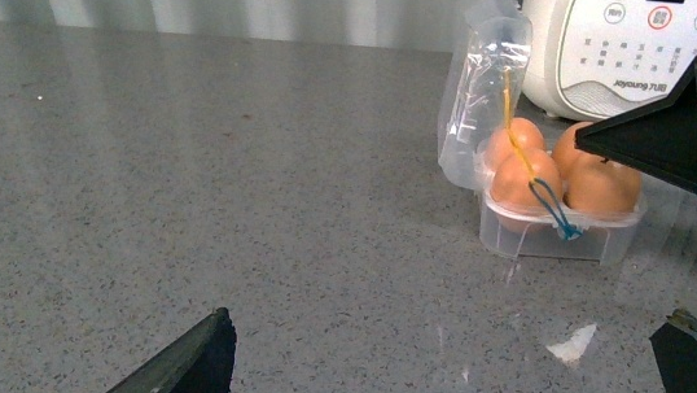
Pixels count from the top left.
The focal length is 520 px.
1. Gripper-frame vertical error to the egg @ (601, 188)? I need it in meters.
Down by 0.068 m.
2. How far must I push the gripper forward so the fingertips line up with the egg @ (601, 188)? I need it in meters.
Approx. 0.197 m.
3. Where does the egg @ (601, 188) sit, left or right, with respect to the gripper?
Right.
